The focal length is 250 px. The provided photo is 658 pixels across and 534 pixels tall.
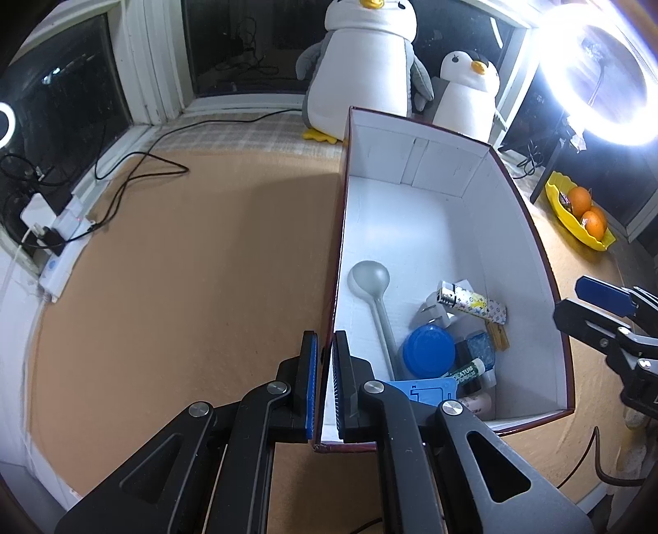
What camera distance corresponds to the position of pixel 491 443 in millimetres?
47

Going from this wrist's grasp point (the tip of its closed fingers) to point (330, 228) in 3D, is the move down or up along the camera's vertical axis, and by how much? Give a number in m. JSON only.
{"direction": "up", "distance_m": 0.085}

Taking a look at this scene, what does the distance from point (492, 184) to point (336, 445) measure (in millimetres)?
313

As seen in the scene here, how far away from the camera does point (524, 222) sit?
18.5 centimetres

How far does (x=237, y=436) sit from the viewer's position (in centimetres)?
5.5

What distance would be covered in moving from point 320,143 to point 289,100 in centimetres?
16.6

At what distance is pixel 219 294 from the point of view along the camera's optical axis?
8.99 inches

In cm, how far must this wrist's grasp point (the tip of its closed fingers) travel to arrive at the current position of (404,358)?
10.5

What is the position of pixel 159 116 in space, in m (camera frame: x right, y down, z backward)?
(-0.363, -0.347, -0.388)

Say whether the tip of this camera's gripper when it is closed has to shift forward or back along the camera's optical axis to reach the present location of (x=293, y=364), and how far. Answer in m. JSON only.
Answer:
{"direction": "back", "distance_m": 0.034}

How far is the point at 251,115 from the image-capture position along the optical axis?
0.41 m

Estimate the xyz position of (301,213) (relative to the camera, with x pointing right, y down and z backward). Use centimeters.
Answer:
(-2.6, -6.9, -28.5)

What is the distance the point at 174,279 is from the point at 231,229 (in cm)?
8.5

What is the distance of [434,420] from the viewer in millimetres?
65

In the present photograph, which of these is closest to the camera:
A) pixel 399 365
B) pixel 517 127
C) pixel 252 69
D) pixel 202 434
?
pixel 202 434

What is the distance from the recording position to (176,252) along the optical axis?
0.25m

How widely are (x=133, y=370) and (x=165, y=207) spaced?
20.9 centimetres

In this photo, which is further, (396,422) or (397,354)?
(397,354)

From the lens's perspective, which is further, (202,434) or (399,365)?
(399,365)

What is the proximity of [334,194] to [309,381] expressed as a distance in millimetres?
263

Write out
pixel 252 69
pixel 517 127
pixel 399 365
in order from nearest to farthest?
pixel 399 365 → pixel 517 127 → pixel 252 69

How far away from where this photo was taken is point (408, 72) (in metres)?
0.28

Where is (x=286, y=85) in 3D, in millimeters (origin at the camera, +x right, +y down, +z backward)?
(-78, -394, -417)

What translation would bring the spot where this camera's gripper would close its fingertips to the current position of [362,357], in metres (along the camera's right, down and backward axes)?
(0.033, 0.038, -0.078)

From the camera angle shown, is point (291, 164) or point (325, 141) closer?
point (291, 164)

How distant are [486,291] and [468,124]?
0.27 meters

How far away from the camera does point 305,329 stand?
219mm
